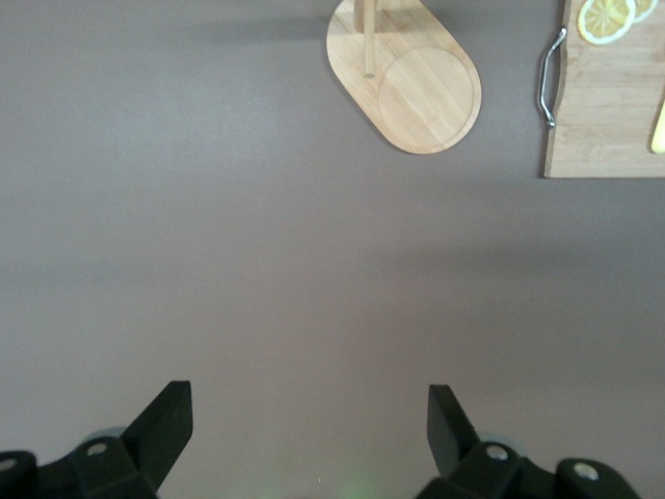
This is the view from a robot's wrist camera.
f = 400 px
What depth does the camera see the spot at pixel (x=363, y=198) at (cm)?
It's roughly 54.5 cm from the lens.

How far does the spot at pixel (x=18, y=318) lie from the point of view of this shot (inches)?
Maybe 23.7 in.

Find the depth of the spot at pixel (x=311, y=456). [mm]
Somewhere near 651 mm.

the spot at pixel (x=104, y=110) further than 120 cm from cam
no

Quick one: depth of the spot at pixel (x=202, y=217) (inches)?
Around 21.9 in.

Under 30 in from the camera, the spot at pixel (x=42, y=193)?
yes

